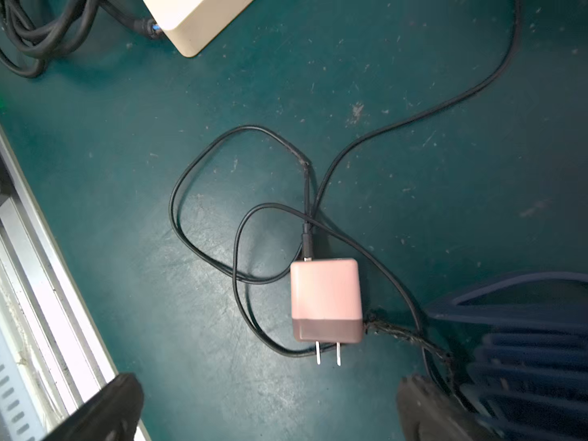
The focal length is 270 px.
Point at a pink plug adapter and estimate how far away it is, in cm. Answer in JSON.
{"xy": [323, 281], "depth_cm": 16.4}
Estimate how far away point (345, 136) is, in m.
0.19
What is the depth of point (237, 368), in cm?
20.0
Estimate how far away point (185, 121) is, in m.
0.21
